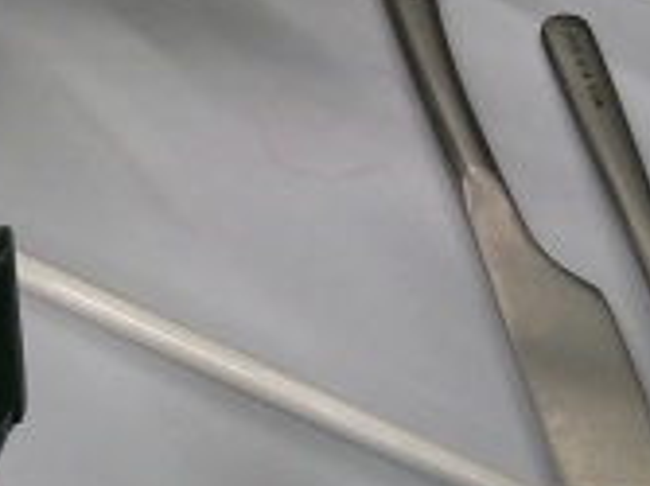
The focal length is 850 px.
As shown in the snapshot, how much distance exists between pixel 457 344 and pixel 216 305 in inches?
2.01

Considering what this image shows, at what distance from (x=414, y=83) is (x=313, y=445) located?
98 mm

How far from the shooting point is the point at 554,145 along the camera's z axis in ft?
0.638

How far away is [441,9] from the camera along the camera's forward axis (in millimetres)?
230

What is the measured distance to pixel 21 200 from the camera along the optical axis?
0.681 feet

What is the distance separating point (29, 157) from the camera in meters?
0.216

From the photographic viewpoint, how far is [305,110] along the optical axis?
0.213 m

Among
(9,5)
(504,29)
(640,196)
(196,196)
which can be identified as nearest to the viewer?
(640,196)

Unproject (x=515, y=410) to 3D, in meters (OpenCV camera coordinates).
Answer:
(0.035, 0.030, 0.157)

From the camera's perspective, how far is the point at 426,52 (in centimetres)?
21.5

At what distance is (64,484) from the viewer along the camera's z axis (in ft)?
0.525

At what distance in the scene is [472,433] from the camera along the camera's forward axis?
0.155 metres

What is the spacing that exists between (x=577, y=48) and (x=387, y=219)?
0.231 feet

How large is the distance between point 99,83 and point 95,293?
72mm

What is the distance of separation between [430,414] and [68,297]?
0.272ft

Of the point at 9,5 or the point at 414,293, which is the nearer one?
the point at 414,293

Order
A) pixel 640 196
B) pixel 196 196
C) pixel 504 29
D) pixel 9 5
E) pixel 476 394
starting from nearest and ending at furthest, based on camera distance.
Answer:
pixel 476 394, pixel 640 196, pixel 196 196, pixel 504 29, pixel 9 5

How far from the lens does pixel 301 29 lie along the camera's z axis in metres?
0.233

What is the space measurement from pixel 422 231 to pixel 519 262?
0.072ft

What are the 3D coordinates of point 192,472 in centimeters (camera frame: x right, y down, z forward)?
(-2.4, 4.2, 15.8)

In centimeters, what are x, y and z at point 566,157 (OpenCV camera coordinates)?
(5.5, -2.0, 19.2)

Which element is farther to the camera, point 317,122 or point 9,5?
point 9,5
